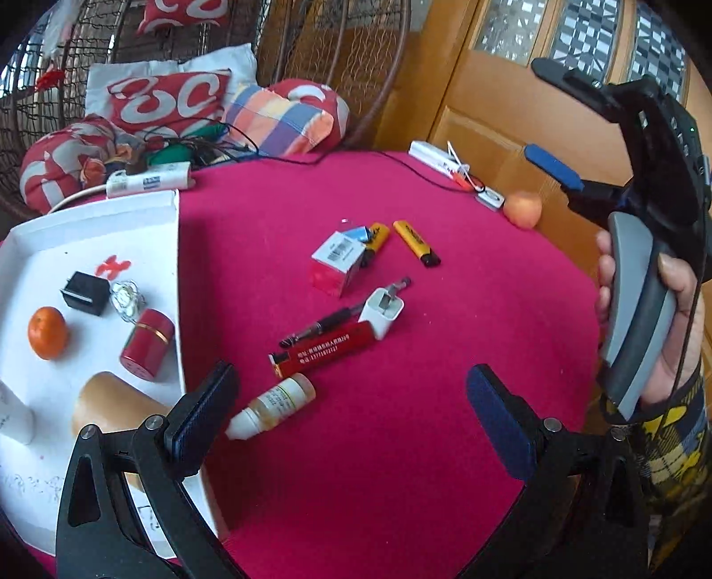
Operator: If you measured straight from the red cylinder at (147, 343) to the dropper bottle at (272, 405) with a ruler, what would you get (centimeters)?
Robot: About 8.9 cm apart.
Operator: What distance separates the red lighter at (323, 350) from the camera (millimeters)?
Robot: I'd say 186 mm.
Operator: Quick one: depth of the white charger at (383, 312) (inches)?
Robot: 8.2 in or so.
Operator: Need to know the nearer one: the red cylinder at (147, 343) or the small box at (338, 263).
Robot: It's the red cylinder.
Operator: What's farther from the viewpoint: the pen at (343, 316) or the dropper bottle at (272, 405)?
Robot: Farther: the pen
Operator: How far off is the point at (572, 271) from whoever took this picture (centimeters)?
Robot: Its depth is about 44.6 cm.
